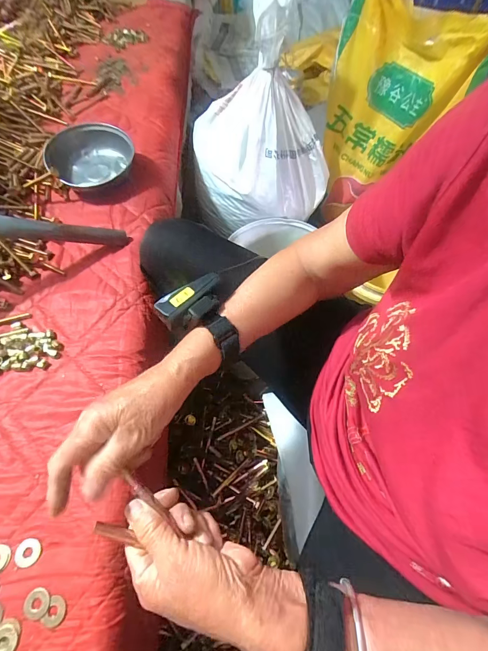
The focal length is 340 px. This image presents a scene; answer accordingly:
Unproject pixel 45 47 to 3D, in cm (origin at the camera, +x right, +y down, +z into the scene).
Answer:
(-49.3, -69.1, 81.6)

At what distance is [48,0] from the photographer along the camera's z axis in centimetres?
95.2

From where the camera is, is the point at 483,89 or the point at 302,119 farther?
the point at 302,119

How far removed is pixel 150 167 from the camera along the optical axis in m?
0.609

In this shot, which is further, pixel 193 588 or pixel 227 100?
pixel 227 100

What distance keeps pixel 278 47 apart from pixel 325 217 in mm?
381

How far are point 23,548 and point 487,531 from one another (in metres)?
0.386

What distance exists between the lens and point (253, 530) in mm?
554

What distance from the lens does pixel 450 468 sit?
24.0 centimetres

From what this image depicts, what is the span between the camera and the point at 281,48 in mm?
596

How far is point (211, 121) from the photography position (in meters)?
0.715

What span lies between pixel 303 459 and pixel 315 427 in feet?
0.393

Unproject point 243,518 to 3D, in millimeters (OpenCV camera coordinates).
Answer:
(0, 309, 562)

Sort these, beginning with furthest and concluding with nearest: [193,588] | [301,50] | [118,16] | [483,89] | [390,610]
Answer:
[301,50]
[118,16]
[390,610]
[193,588]
[483,89]

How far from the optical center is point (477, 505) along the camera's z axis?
221 millimetres

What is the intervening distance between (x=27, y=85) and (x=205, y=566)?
3.102 ft

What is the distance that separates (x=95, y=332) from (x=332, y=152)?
681 millimetres

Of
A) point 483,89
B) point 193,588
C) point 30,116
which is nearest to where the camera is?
point 483,89

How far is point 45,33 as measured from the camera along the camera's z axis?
0.838 m

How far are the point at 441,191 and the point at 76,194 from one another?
554 millimetres

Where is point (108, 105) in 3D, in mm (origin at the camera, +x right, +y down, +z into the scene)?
(-299, -486, 728)

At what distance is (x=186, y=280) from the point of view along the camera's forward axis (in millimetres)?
465

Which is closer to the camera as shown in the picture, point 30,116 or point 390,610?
point 390,610
